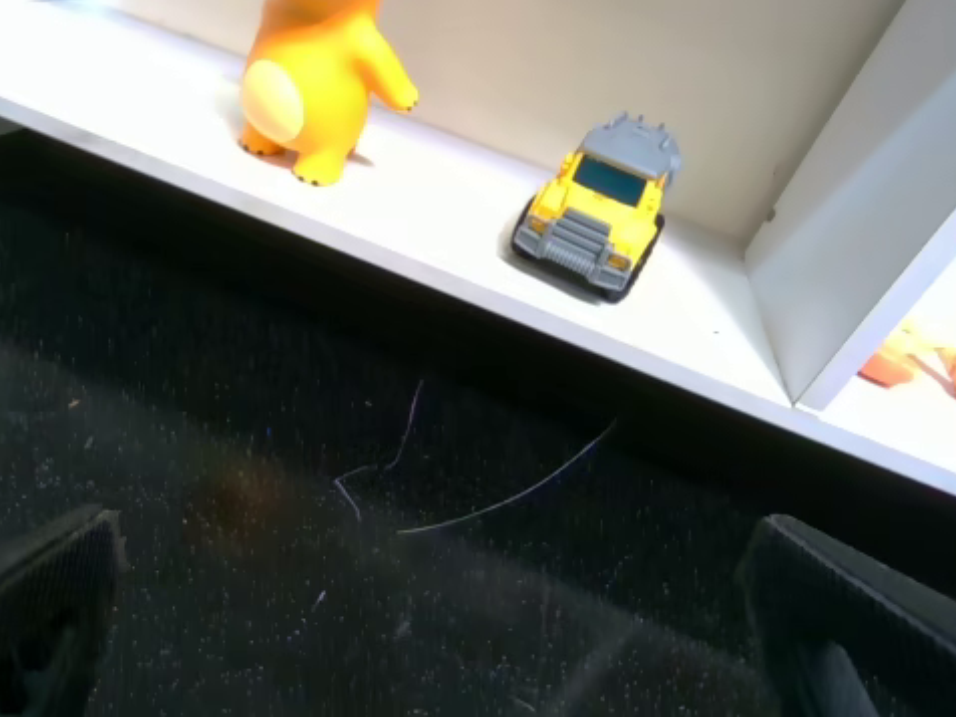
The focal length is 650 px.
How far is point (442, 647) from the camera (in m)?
0.254
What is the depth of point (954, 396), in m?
0.331
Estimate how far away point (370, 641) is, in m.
0.249
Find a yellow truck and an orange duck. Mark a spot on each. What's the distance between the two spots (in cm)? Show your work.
Yellow truck: at (599, 201), depth ≈ 29.4 cm
Orange duck: at (312, 85), depth ≈ 30.6 cm
Gap across the image ≈ 14.4 cm
Depth gap = 30.6 - 29.4 = 1.2 cm
Straight-line distance = √(gap across the image² + depth gap²) = √(14.4² + 1.2²) = 14.4 cm
